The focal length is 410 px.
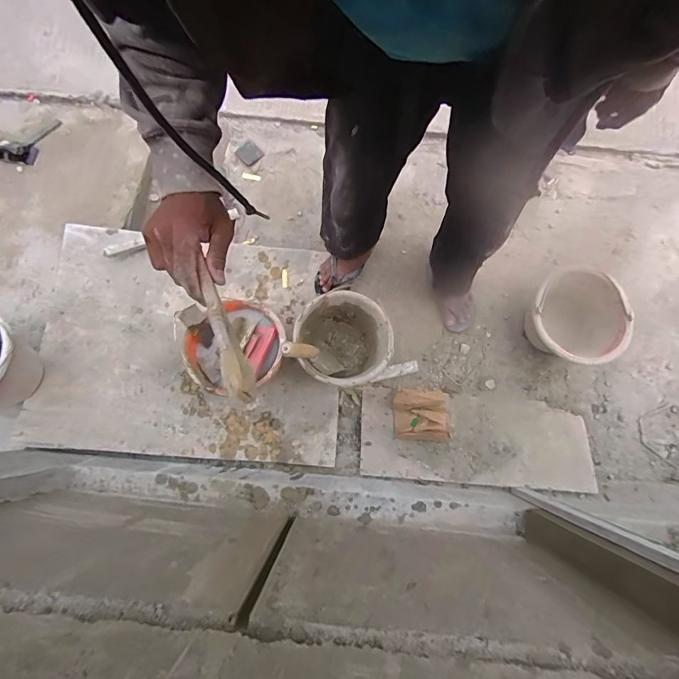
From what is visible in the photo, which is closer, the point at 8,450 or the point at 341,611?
the point at 341,611

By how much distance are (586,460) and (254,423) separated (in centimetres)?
84.0

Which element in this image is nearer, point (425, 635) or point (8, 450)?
point (425, 635)

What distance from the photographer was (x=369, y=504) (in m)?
0.835

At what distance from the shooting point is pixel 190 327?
0.951 metres

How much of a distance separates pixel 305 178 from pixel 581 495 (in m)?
1.141

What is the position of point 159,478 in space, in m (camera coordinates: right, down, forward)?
(-0.376, 0.291, 0.855)

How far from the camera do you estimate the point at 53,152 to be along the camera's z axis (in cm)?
122.9

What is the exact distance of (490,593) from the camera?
1.764 feet

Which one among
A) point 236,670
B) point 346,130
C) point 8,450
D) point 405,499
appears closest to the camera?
point 236,670

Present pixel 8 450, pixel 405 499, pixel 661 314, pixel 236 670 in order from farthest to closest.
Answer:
pixel 661 314 > pixel 8 450 > pixel 405 499 > pixel 236 670

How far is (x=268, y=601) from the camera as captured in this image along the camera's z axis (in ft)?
1.490

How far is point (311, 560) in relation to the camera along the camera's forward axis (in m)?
0.597

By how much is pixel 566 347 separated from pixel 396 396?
437mm

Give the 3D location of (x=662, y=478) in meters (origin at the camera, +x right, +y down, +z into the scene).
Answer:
(0.825, 0.355, 1.043)

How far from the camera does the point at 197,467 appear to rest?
0.997 m

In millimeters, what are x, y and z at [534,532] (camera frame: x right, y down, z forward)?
(375, 371, 786)

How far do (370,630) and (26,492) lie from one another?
669 mm

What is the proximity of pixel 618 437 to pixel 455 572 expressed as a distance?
29.65 inches

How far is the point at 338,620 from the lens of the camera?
1.429 feet

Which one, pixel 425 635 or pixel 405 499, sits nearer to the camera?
pixel 425 635

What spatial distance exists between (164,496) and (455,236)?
37.14 inches

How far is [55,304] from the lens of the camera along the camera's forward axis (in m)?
1.095
